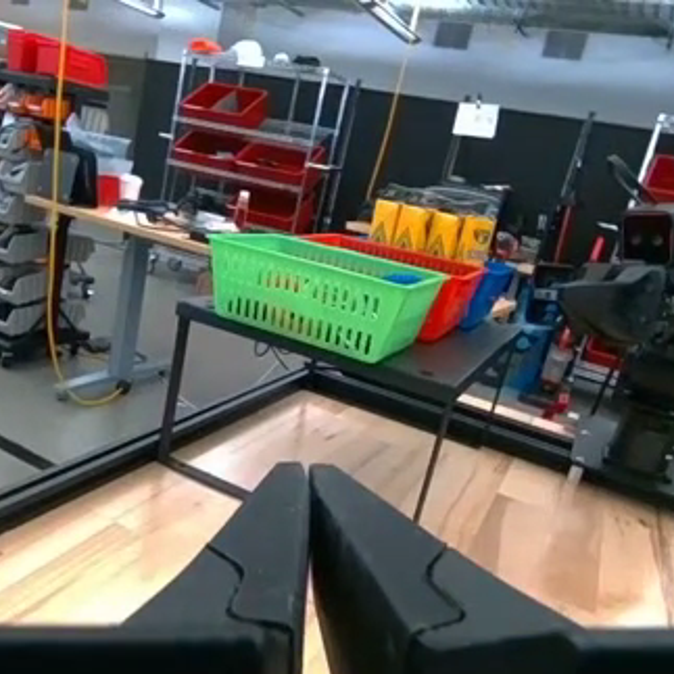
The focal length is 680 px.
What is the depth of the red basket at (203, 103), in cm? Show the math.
Actual span ≈ 58.4 cm
Opposite edges: (187, 97), (265, 111)
Span in pixels = √((265 - 187)² + (111 - 97)²) = 79 px
Depth = focal length × actual span / span in pixels = 680 × 58.4 / 79 = 502.7 cm
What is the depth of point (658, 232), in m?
0.548
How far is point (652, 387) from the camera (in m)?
0.651
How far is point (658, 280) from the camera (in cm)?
52.3
